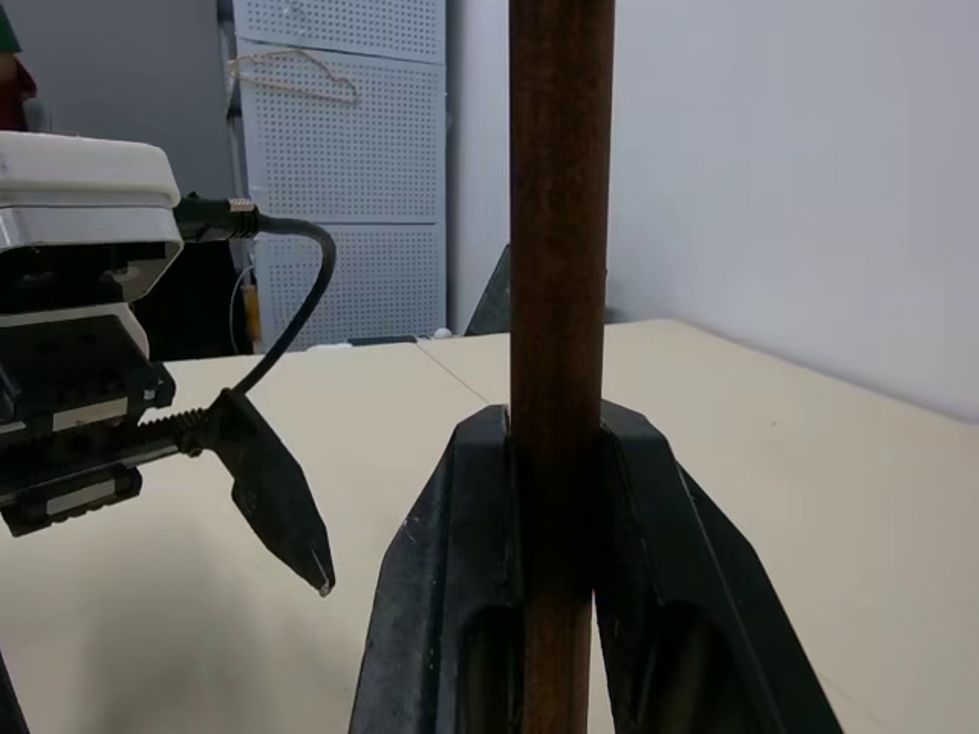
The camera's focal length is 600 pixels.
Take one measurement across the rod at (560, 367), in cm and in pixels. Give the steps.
Real span ≈ 1.1 cm
Endpoints: (511, 367), (600, 367)
Span in the image = 600 − 511 = 89 px
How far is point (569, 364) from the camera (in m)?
0.07
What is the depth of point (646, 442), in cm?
7.6
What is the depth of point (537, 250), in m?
0.07
